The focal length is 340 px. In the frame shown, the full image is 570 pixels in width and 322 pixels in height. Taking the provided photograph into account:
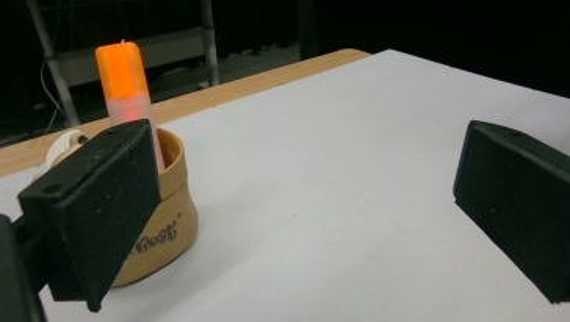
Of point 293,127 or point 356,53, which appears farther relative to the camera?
point 356,53

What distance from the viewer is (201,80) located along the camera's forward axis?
83.11 inches

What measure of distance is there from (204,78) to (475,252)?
2.069 m

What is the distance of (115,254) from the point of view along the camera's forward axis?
7.3cm

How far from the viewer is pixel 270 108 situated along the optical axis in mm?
442

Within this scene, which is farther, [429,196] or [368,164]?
[368,164]

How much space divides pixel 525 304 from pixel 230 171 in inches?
9.78

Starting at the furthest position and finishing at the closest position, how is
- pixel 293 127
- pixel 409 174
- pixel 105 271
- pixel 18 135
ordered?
pixel 18 135 → pixel 293 127 → pixel 409 174 → pixel 105 271

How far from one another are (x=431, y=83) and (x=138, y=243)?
47.4cm

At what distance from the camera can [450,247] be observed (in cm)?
25.7

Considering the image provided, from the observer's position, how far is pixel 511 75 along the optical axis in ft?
2.720

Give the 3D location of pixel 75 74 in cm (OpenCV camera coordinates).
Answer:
(-93.6, -38.9, 149.2)

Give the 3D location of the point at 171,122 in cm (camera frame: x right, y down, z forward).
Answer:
(-13.6, -4.6, 40.5)

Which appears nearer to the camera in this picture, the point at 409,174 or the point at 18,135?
the point at 409,174

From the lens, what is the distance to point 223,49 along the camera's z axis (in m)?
2.410

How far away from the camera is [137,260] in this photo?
0.703ft

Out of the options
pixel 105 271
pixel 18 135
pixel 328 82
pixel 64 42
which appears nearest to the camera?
pixel 105 271

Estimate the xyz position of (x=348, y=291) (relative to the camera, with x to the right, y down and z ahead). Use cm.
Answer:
(4.1, 8.5, 22.5)

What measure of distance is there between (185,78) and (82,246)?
2211mm

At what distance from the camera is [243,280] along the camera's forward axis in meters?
0.230

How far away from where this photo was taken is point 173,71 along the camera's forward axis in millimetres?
2216
